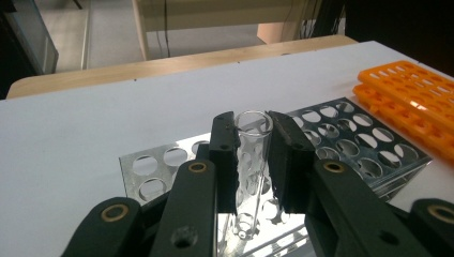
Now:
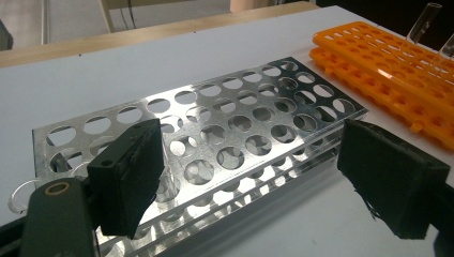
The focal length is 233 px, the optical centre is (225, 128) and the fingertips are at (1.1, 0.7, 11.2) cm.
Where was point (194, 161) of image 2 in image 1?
[269, 199]
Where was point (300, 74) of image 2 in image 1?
[356, 116]
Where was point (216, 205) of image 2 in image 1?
[279, 247]
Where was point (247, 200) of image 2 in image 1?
[304, 241]
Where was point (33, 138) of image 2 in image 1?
[121, 166]
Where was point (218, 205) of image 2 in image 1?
[281, 246]
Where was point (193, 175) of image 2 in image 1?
[269, 214]
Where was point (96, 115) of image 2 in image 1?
[174, 146]
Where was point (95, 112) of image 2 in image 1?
[173, 143]
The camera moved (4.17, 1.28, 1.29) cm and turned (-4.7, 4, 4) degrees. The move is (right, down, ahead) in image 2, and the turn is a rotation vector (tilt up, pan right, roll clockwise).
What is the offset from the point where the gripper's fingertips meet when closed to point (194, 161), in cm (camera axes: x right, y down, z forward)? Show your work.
Same point in image 1: (269, 199)
Lens distortion: small
Corrected for the turn = (269, 199) rotated by (4.7, -4, -4) degrees = (256, 175)
Shift in x = 256 - 194 = 62 px
Pixels from centre = 256 - 225 = 31 px
Depth = (focal length * move right - pixels from centre * move ahead) / shift = (233 * 4.17 - 31 * 1.29) / 62 = (971.61 - 39.99) / 62 = 931.62 / 62 = 15.0 cm
Right of the camera = (x - centre x) * depth / focal length = (194 - 225) * 15.0 / 233 = -2.0 cm
Down from the camera = (y - centre y) * depth / focal length = (161 - 128) * 15.0 / 233 = 2.1 cm
Offset = (right, down, depth) - fingertips = (-2.0, 2.1, 15.0) - (1.1, 0.7, 11.2) = (-3.1, 1.4, 3.8) cm
Would the fingertips close on that exact spot? no
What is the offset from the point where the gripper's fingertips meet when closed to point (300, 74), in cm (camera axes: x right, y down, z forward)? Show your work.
Same point in image 1: (356, 116)
Lens distortion: small
Corrected for the turn = (356, 116) rotated by (4.7, -4, -4) degrees = (335, 89)
Shift in x = 335 - 300 = 35 px
Pixels from centre = 335 - 225 = 110 px
Depth = (focal length * move right - pixels from centre * move ahead) / shift = (233 * 4.17 - 110 * 1.29) / 35 = (971.61 - 141.9) / 35 = 829.71 / 35 = 23.7 cm
Right of the camera = (x - centre x) * depth / focal length = (300 - 225) * 23.7 / 233 = 7.6 cm
Down from the camera = (y - centre y) * depth / focal length = (74 - 128) * 23.7 / 233 = -5.5 cm
Offset = (right, down, depth) - fingertips = (7.6, -5.5, 23.7) - (1.1, 0.7, 11.2) = (6.5, -6.2, 12.5) cm
Would the fingertips close on that exact spot? no
